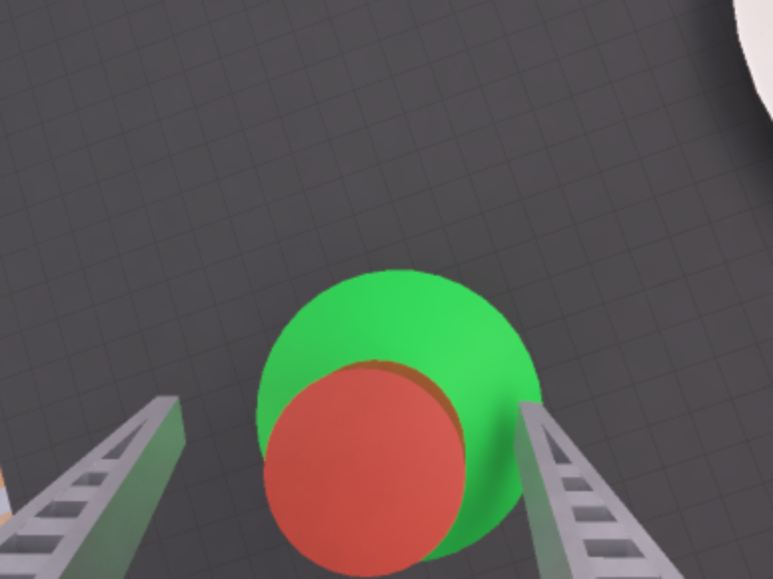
Query: As viewed from the wrist camera, by how much is point (274, 90) above or below the gripper's line?
Options: down 38 mm | up 38 mm
Result: up 38 mm
Query: As viewed from the wrist camera, by how much is point (758, 436) above or below the gripper's line?
Options: up 77 mm | down 77 mm
Result: down 77 mm
Query: The bottle at (384, 430) sideways from the fingers: how far?
Result: right 7 mm
Query: How far forward along the tool axis does point (758, 436) sit relative to the gripper's fingertips?
Options: 149 mm | 86 mm
Result: 86 mm
Query: fingertips to point (274, 90), forward component along the approach axis only?
Options: 162 mm | 253 mm
Result: 162 mm
Query: Relative to my fingertips, how far to the side is point (758, 436)?
Options: left 138 mm | right 138 mm
Result: right 138 mm
Query: What's the horizontal offset of point (274, 90) from the tool tip in this view?
Options: right 44 mm | left 44 mm
Result: left 44 mm
